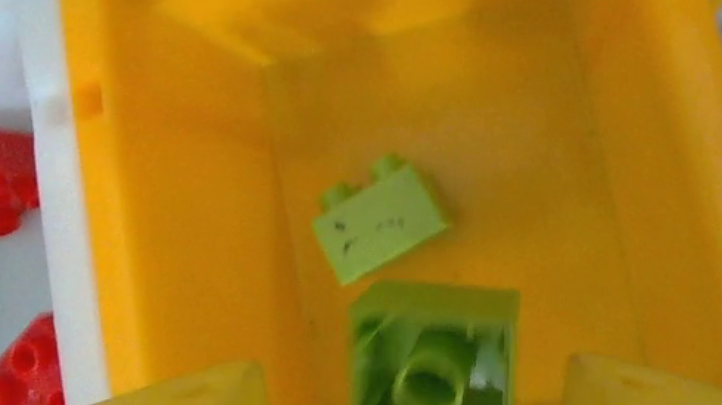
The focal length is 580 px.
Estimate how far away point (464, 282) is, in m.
0.172
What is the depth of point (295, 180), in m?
0.183
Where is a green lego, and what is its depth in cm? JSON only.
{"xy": [366, 226], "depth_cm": 14.7}
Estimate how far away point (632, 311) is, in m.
0.163
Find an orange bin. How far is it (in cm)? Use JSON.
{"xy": [476, 3], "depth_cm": 16.7}
